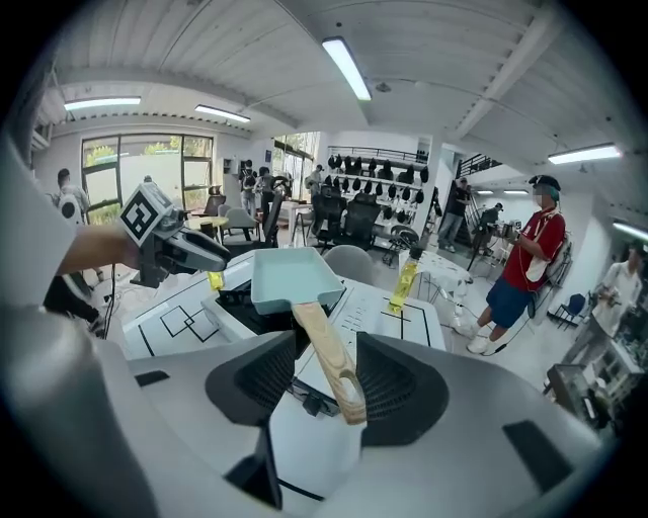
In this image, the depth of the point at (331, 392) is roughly 6.4 inches.
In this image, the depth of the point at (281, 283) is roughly 12.5 inches.
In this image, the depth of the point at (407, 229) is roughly 102.0 inches.
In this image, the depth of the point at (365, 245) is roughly 82.8 inches.
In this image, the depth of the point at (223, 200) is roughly 82.8 inches.
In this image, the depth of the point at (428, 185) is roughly 100.7 inches.
